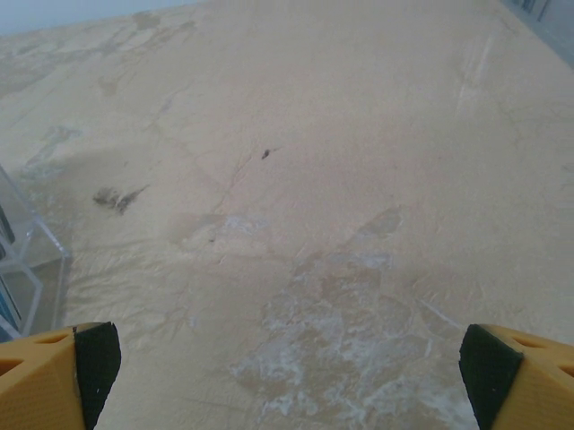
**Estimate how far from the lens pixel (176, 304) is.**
17.4 cm

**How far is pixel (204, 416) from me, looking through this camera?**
14.3 cm

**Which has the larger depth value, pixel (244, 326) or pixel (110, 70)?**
pixel (110, 70)

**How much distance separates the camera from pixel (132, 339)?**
16.6 cm

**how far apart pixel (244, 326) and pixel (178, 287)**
4.1 cm

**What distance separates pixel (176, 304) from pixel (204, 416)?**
5.3 cm

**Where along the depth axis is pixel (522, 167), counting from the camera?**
20.0 cm

